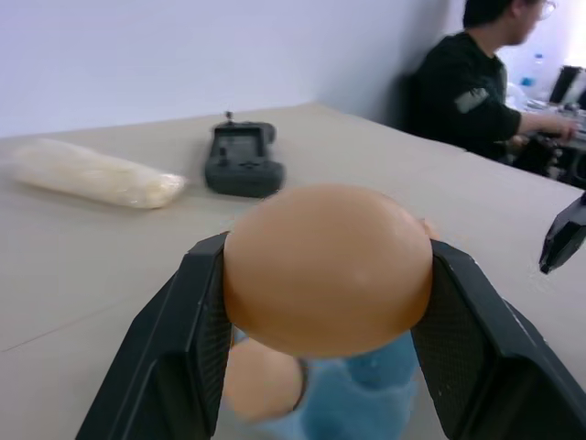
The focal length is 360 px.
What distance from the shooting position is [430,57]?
97.8 cm

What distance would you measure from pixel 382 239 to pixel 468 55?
1085 millimetres

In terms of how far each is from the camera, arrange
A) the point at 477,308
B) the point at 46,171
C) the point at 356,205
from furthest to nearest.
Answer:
1. the point at 46,171
2. the point at 356,205
3. the point at 477,308

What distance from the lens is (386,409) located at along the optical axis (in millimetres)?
179

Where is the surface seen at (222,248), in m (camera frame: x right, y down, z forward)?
(-0.016, 0.007, 0.086)

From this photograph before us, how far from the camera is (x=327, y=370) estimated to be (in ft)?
0.61

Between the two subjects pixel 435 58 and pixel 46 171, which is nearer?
pixel 46 171

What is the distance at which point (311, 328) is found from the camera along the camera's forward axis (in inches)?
2.97

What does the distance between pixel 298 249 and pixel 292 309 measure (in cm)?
1.3

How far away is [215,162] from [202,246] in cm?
34.5

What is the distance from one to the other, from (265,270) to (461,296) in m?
0.04

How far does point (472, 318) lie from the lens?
0.06m

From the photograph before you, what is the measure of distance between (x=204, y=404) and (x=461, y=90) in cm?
106.1

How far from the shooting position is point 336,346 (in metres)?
0.08

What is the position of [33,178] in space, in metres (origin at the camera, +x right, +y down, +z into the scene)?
(-0.281, -0.047, 0.390)

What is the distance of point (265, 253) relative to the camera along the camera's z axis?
0.260ft

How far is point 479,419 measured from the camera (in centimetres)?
6.6

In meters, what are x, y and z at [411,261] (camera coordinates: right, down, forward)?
(0.026, 0.009, 0.079)

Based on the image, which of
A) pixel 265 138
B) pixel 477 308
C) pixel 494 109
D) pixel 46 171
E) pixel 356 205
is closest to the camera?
pixel 477 308

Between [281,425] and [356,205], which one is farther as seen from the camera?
[281,425]

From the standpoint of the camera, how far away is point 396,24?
901 mm
